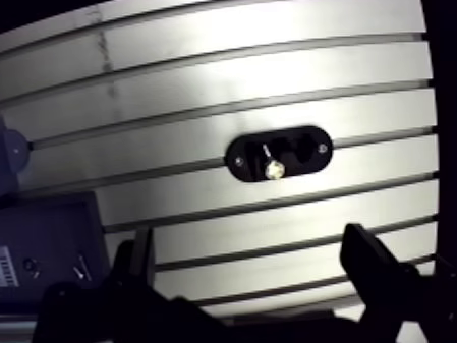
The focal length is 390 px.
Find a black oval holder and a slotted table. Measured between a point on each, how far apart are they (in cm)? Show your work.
Black oval holder: at (302, 171), depth ~ 36.0 cm
Slotted table: at (261, 78), depth ~ 34.9 cm
Offset in the image plane ~ 9.5 cm
Depth offset = 36.0 - 34.9 = 1.1 cm
Distance = sqrt(offset in the image plane**2 + depth offset**2) = sqrt(9.5**2 + 1.1**2) = 9.6 cm
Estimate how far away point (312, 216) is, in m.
0.38
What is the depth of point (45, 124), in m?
0.37
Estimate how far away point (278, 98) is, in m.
0.36
